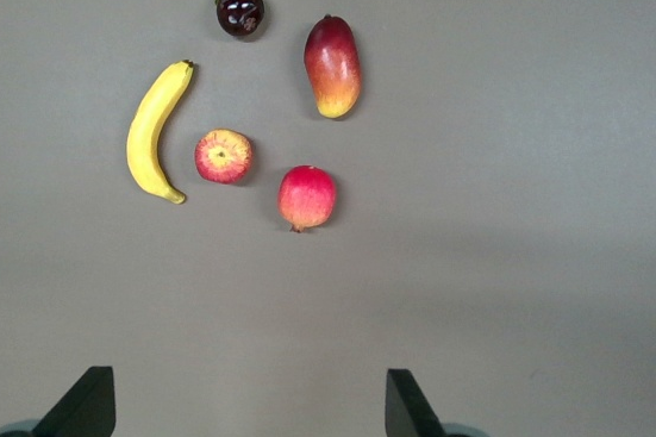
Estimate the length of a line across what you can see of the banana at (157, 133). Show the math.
Real span ≈ 16.3 cm
Endpoints: (154, 194), (162, 72)
Apparent span = √((162 − 154)² + (194 − 72)²) = 122 px
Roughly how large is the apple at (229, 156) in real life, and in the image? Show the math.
Real span ≈ 7.1 cm
Endpoints: (196, 151), (251, 160)
Apparent span = √((251 − 196)² + (160 − 151)²) = 56 px
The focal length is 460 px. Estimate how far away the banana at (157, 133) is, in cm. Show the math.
Depth = focal length × real span / apparent span = 460 × 16.3 / 122 = 61.5 cm
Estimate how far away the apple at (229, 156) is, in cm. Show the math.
Depth = focal length × real span / apparent span = 460 × 7.1 / 56 = 58.3 cm
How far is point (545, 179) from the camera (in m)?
0.605
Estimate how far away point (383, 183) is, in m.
0.627
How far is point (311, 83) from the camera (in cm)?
59.0
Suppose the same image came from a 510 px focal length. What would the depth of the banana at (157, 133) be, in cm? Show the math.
Depth = focal length × real span / apparent span = 510 × 16.3 / 122 = 68.1 cm
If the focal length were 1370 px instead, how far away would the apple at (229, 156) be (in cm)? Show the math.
Depth = focal length × real span / apparent span = 1370 × 7.1 / 56 = 173.7 cm
